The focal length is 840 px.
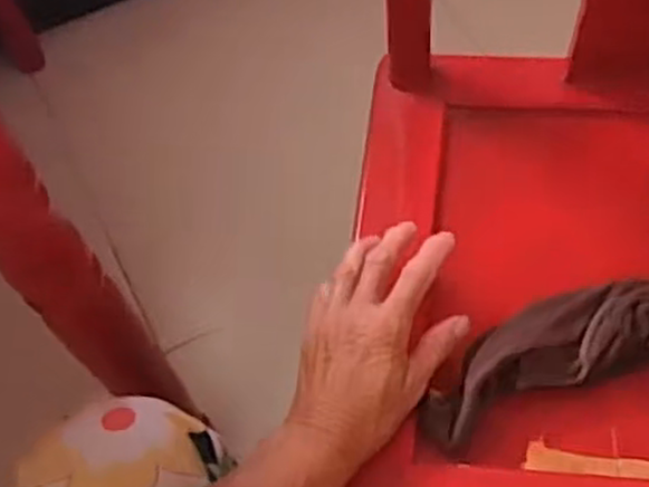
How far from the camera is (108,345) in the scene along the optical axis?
64.5 centimetres

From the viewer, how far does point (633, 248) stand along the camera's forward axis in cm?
59.3

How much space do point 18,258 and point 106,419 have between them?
0.118 metres

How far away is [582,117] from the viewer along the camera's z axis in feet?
2.204

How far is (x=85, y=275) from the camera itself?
1.948 ft

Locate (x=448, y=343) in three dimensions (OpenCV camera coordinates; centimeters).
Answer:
(7.8, 6.3, 52.3)

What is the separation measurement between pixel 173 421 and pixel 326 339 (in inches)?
4.49

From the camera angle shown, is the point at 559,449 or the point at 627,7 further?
the point at 627,7

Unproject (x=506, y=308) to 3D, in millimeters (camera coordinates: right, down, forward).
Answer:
(124, 44, 563)

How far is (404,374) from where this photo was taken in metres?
0.503

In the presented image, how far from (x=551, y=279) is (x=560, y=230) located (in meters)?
0.048

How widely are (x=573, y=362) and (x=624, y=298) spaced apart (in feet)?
0.185

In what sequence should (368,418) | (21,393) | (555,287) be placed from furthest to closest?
(21,393), (555,287), (368,418)

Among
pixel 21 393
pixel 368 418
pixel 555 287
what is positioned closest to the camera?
pixel 368 418

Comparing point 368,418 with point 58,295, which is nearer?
point 368,418

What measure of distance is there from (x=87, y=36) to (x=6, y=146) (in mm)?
934

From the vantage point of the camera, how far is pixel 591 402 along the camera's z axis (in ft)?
1.719

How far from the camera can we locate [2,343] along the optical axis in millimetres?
1898

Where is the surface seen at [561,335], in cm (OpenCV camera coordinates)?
(15.3, 6.0, 53.5)

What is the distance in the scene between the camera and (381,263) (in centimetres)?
53.6

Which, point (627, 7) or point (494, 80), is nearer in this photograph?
point (627, 7)

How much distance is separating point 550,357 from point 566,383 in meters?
0.020

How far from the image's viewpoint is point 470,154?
2.140ft
